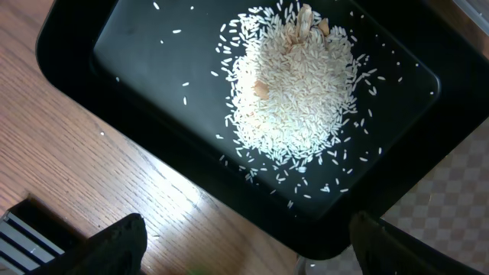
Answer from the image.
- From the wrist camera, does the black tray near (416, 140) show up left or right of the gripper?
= right
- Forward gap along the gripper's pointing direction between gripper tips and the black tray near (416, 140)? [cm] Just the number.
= 10.8
